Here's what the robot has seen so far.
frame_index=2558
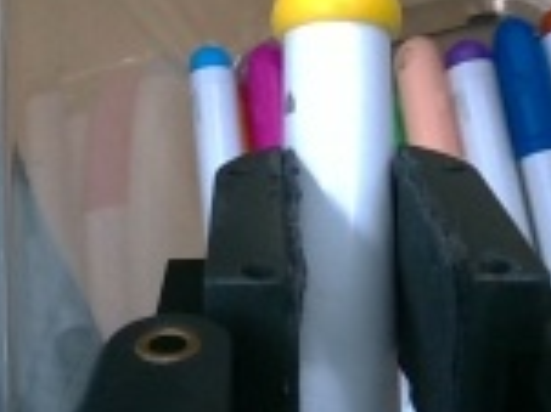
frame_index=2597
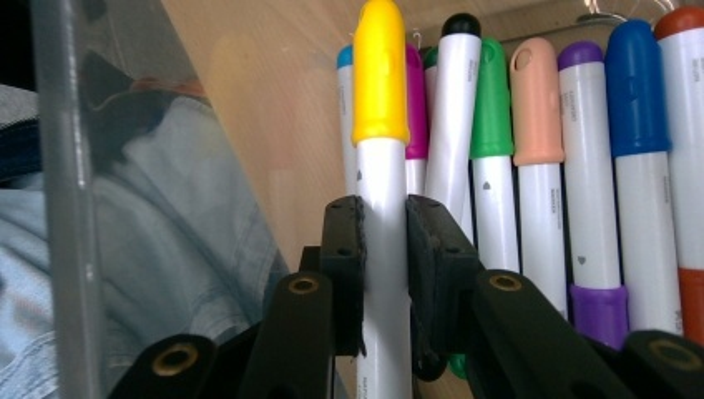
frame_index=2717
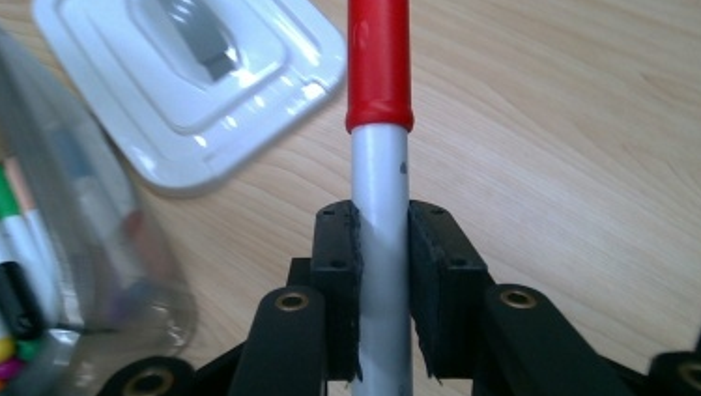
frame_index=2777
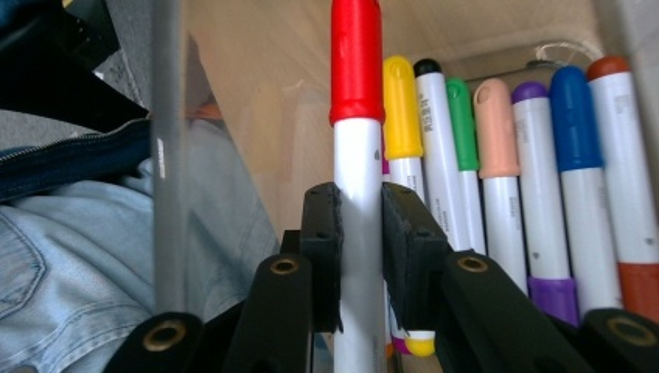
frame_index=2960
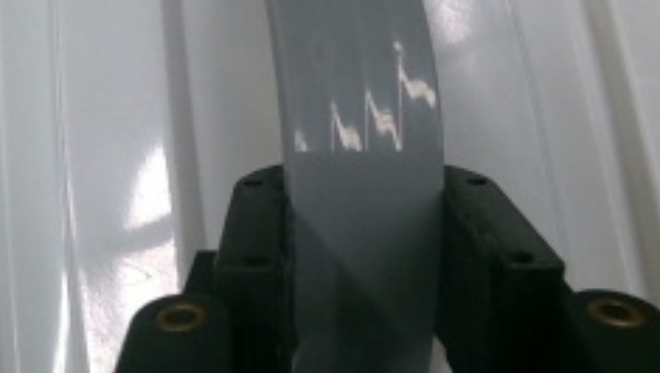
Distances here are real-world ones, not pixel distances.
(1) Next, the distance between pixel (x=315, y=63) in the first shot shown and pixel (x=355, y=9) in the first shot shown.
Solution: About 0.9 cm.
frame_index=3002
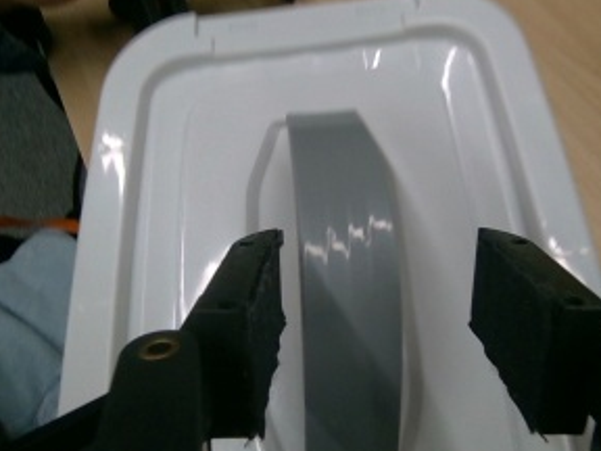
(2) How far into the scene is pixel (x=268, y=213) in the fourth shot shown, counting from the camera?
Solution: About 21.4 cm.
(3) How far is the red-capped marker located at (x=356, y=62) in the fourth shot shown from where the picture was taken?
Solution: About 9.5 cm.
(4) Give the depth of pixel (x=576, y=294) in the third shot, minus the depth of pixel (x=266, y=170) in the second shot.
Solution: 3.8 cm.
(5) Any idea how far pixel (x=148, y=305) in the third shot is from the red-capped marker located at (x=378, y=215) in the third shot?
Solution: About 20.3 cm.
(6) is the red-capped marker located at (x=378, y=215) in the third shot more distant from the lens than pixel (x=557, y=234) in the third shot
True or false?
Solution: False.
